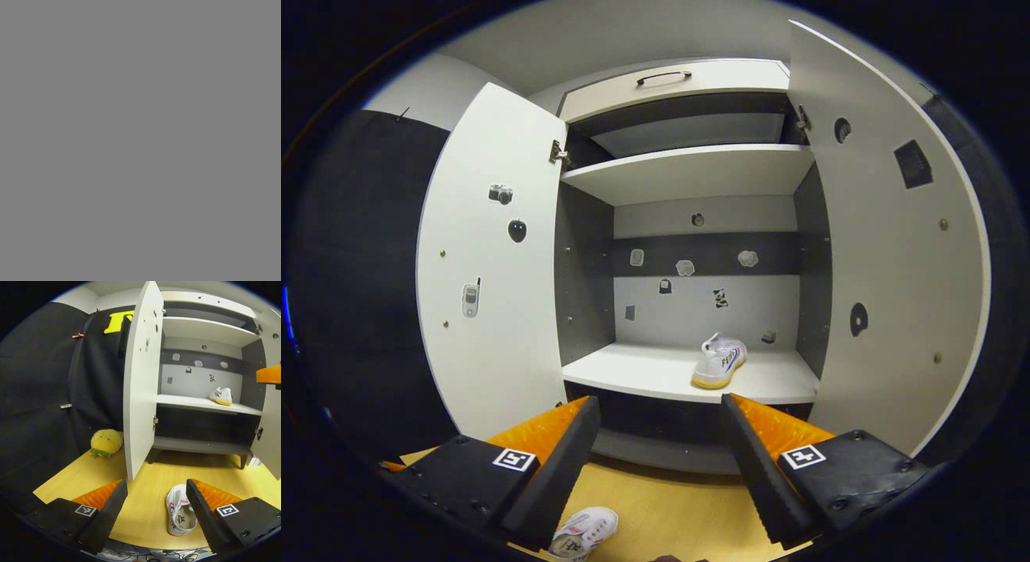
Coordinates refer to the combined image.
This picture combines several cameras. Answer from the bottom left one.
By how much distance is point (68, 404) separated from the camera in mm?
856

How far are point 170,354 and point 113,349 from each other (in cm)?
44.7

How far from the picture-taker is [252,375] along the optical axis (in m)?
0.408

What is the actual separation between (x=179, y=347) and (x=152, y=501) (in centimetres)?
89.3

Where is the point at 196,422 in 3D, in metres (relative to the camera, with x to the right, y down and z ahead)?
(0.327, 0.006, 0.685)

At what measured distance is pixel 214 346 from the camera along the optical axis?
53.4cm

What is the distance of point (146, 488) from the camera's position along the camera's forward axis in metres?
0.402

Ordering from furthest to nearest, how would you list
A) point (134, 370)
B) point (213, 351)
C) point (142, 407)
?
point (213, 351) > point (142, 407) > point (134, 370)

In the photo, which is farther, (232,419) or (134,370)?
(232,419)

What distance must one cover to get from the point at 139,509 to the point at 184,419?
0.586 meters

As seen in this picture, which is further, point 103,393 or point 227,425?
point 103,393

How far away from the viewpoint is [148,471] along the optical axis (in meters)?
0.499

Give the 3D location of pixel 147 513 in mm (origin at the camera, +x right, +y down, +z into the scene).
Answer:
(9, 324, 286)

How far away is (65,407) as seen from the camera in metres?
0.839

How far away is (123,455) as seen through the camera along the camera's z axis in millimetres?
614

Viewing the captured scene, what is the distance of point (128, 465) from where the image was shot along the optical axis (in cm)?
26.8

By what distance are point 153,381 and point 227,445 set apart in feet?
1.465
